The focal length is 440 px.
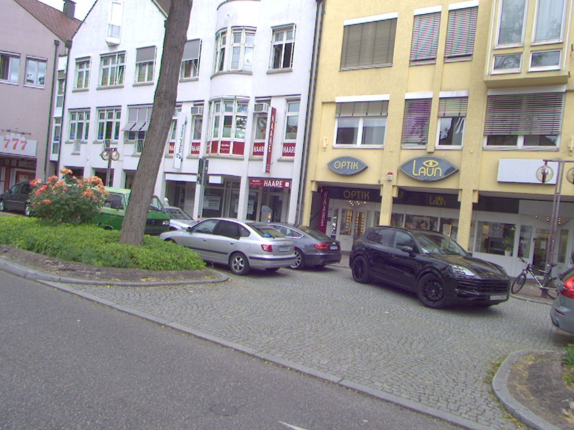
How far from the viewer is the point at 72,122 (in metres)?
31.9

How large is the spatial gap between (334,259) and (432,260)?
436cm

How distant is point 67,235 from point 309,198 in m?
12.0

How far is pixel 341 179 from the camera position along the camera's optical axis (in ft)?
63.9

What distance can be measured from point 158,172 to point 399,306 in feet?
19.9

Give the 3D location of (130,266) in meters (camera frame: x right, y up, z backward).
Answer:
(-3.07, -0.99, -8.86)

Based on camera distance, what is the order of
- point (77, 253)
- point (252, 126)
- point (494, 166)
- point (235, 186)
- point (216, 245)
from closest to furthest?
1. point (77, 253)
2. point (216, 245)
3. point (494, 166)
4. point (252, 126)
5. point (235, 186)

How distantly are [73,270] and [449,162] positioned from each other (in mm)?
13604

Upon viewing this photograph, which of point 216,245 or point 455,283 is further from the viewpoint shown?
point 216,245

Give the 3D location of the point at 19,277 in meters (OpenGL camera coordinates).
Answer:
(-4.70, -1.07, -8.03)

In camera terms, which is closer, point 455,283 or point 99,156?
point 455,283

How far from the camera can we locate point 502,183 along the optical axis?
51.4ft

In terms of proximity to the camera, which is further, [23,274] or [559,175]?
[559,175]

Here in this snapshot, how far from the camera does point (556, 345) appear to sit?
24.8ft

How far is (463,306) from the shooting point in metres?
10.3

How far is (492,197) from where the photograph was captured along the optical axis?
17966 millimetres

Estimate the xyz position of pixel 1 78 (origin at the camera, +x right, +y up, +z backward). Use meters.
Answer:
(-21.61, 9.98, -35.07)

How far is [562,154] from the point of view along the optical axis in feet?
48.1

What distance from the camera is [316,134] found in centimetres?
2021

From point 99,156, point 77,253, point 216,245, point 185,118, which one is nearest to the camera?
point 77,253

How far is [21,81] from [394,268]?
34.8 m

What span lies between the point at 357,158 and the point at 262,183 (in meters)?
5.28

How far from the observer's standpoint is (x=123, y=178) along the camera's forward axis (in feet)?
92.5
